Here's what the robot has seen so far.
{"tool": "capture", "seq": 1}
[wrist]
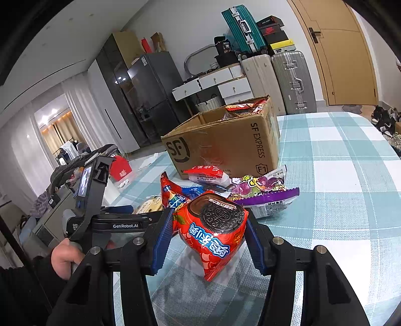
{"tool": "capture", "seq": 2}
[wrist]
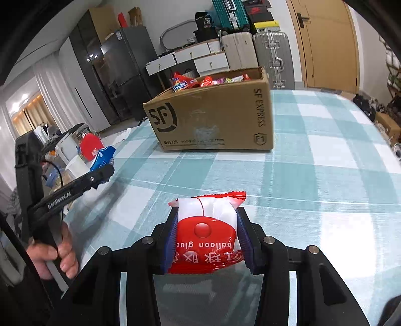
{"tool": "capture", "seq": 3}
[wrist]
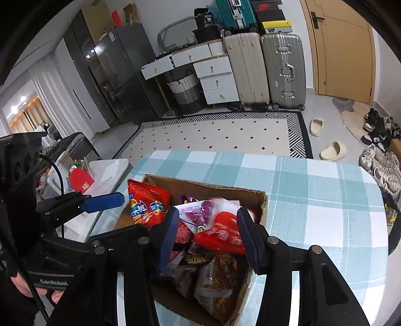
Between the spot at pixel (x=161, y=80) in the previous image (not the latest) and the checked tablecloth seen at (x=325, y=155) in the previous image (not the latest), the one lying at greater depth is the spot at pixel (x=161, y=80) in the previous image (not the latest).
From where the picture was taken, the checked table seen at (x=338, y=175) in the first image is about 18.6 centimeters away.
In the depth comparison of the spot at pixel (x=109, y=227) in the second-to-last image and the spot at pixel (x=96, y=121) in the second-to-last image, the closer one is the spot at pixel (x=109, y=227) in the second-to-last image.
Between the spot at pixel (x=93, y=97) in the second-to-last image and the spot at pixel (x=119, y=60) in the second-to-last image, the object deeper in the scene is the spot at pixel (x=93, y=97) in the second-to-last image.
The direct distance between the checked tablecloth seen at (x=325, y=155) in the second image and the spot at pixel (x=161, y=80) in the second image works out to 237.7 centimeters.
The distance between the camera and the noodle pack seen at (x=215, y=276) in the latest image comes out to 14.0 centimeters.
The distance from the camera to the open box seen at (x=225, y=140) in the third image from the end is 24.3 centimeters.
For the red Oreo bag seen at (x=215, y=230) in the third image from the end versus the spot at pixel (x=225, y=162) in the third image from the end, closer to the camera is the red Oreo bag seen at (x=215, y=230) in the third image from the end.
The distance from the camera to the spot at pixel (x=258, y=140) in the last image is 123.8 centimeters.
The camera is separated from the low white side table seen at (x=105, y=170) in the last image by 77.3 centimeters.
